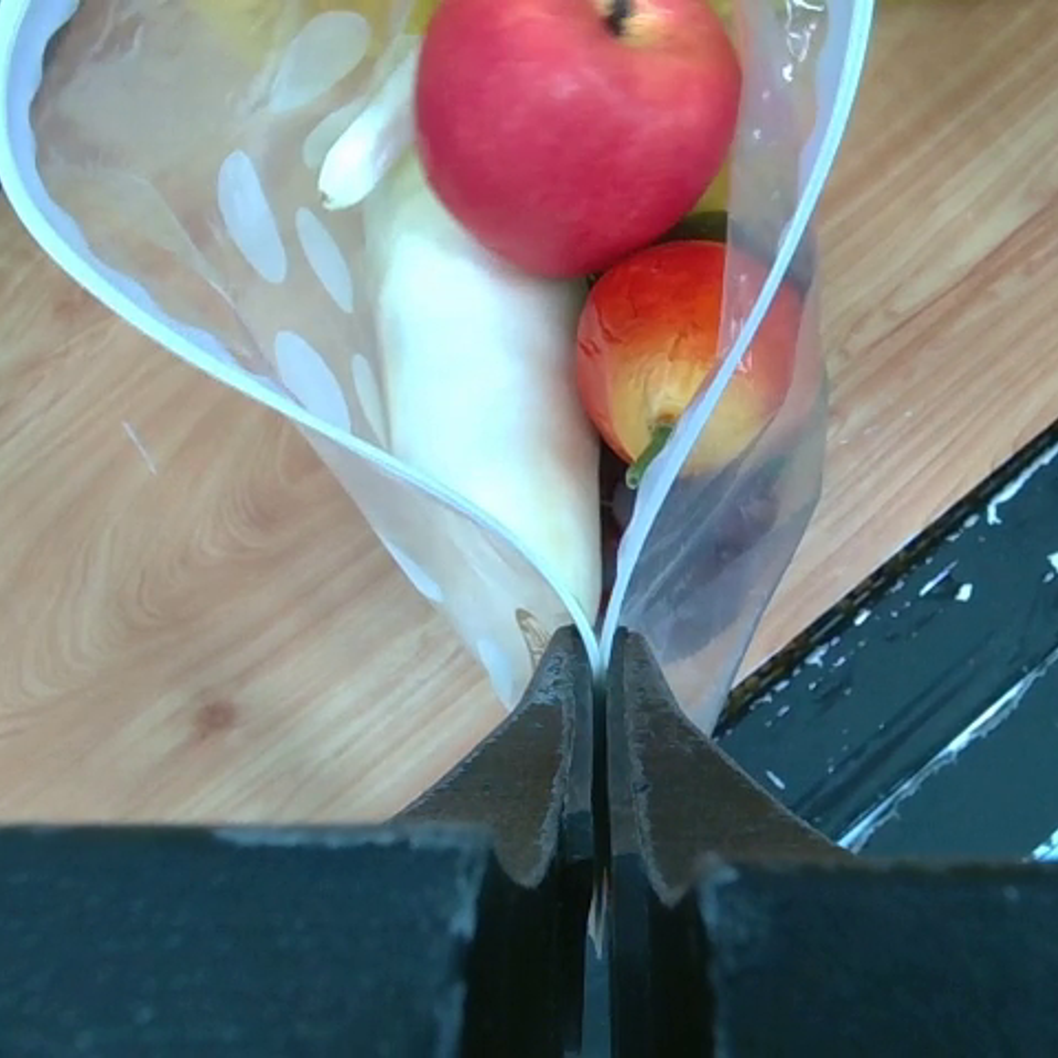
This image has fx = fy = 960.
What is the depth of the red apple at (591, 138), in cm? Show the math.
Real span: about 7.2 cm
Opposite edges: (417, 138), (732, 138)
Apparent span = 732 - 417 = 315 px
Distance from the camera = focal length * real span / apparent span = 960 * 7.2 / 315 = 21.9 cm
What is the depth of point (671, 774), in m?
0.09
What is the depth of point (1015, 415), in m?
0.38
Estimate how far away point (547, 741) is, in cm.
9.7
